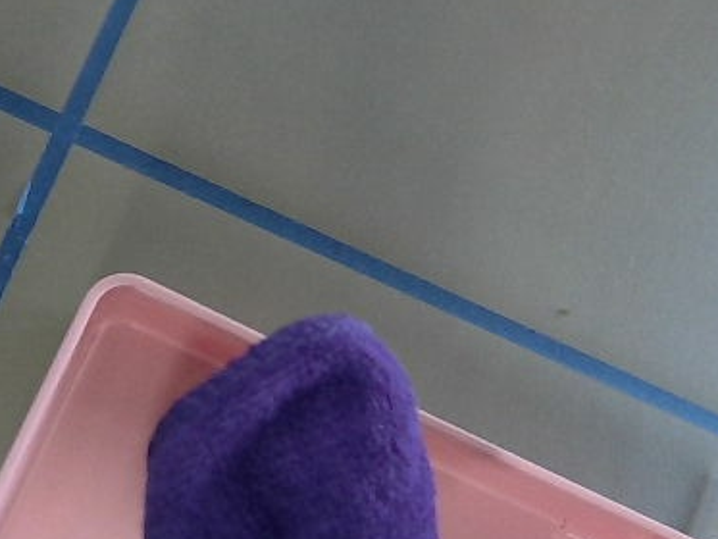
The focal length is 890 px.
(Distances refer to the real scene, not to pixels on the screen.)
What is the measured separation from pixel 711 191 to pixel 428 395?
0.641 ft

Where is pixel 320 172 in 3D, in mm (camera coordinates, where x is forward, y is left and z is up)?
(433, 19, 47)

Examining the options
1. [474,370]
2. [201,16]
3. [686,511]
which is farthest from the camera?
[686,511]

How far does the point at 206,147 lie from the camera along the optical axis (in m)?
0.417

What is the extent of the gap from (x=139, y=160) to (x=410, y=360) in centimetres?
16.2

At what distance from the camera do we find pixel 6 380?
38.0 cm

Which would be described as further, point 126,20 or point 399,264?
point 399,264

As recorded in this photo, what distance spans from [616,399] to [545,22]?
0.199 meters

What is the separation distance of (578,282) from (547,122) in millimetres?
84

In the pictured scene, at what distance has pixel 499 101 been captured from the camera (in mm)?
466

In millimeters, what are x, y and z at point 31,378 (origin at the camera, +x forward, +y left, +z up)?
(383, 145, -48)

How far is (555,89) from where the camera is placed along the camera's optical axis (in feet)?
1.563

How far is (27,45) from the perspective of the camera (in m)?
0.395

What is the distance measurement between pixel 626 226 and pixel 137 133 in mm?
256

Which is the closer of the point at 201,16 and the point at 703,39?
the point at 201,16

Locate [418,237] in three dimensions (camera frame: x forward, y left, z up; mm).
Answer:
(446, -29, 16)

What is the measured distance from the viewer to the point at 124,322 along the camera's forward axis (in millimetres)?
395

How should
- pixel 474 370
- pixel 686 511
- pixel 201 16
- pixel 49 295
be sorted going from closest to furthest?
1. pixel 49 295
2. pixel 201 16
3. pixel 474 370
4. pixel 686 511

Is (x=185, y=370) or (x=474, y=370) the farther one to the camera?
(x=474, y=370)

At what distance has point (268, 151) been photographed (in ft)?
1.398

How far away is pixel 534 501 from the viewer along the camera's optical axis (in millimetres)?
445

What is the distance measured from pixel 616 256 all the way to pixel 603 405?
7.8cm

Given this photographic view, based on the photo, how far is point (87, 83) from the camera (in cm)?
40.2
